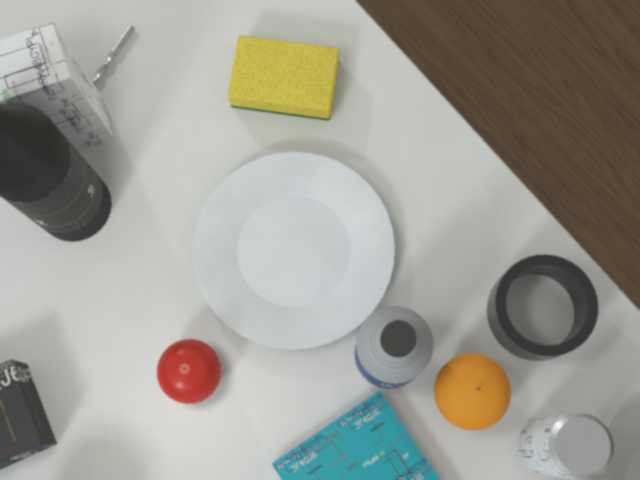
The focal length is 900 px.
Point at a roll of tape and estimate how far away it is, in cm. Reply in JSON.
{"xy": [568, 282], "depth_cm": 87.5}
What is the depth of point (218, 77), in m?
0.951
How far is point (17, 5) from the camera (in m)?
0.972
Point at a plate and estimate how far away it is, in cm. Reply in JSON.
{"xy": [293, 250], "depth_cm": 90.4}
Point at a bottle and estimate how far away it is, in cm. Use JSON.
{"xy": [393, 347], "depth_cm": 74.9}
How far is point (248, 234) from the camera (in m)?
0.909
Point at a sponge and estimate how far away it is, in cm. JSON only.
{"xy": [284, 77], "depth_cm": 91.6}
